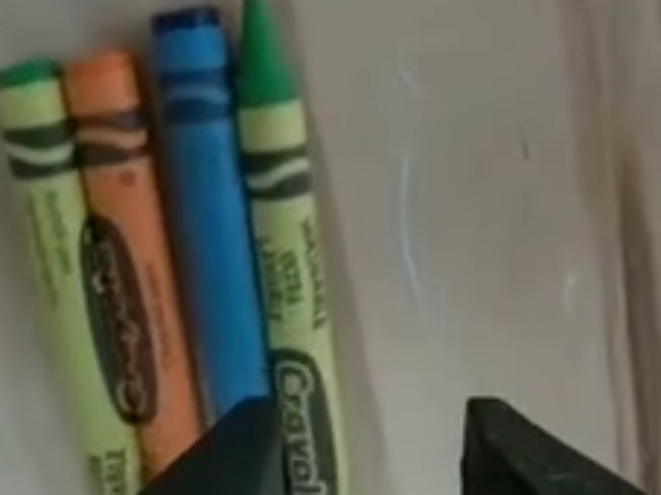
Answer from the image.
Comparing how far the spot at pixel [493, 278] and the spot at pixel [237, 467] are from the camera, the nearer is the spot at pixel [237, 467].
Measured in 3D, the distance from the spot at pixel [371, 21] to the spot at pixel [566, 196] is 4 cm.
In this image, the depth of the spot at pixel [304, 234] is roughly 12 cm.
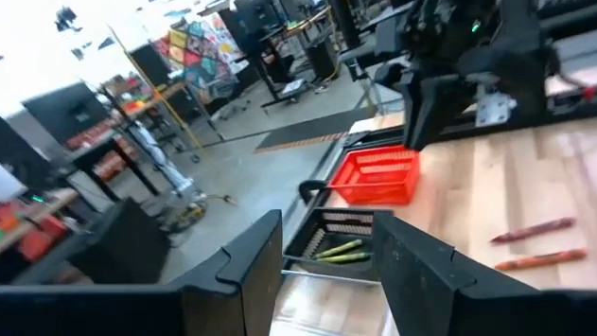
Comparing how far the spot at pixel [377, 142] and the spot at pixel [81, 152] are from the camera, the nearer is the spot at pixel [377, 142].
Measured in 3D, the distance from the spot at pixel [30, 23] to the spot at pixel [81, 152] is 295 cm.
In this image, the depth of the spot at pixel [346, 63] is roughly 103 cm.
